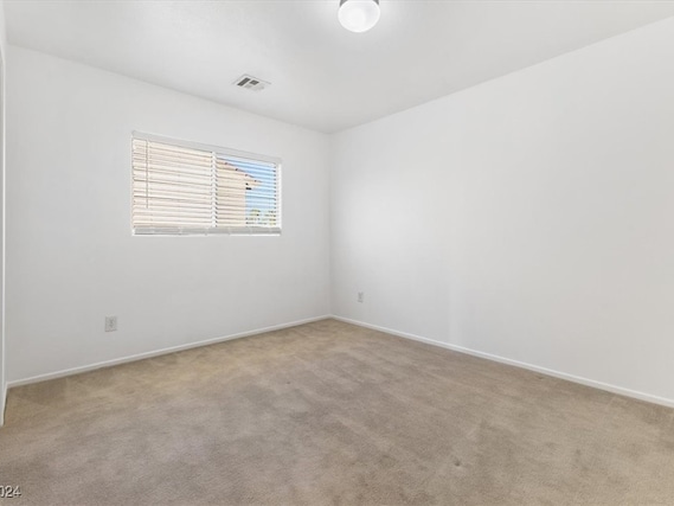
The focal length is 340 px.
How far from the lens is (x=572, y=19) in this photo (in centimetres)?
221

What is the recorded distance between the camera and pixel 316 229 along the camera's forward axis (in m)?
4.54

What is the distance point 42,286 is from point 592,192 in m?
4.22

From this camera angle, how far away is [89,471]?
1.56m

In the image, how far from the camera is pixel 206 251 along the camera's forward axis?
349 centimetres

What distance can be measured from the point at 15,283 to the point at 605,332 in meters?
4.35

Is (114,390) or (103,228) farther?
(103,228)

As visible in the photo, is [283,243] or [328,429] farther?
[283,243]

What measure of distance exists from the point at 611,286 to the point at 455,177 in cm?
155

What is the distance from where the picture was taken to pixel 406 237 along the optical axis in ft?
12.3

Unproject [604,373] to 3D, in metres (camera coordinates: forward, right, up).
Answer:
(2.49, 1.96, -0.88)

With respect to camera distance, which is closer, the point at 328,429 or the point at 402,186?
the point at 328,429

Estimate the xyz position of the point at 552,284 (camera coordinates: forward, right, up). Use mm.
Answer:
(2733, 1737, -257)

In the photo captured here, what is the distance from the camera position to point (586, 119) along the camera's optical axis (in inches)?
99.7

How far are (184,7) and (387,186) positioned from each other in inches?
99.9

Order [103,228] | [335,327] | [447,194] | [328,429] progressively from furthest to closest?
[335,327]
[447,194]
[103,228]
[328,429]

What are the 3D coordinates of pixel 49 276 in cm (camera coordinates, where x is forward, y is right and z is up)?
(258, -224, -18)

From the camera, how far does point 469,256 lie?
323cm

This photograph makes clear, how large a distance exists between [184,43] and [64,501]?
277 cm

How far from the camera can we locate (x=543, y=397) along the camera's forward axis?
2.34 metres

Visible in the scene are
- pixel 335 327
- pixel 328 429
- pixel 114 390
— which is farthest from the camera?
pixel 335 327

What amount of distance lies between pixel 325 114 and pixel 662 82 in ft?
9.36

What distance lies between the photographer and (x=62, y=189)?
2.63 m
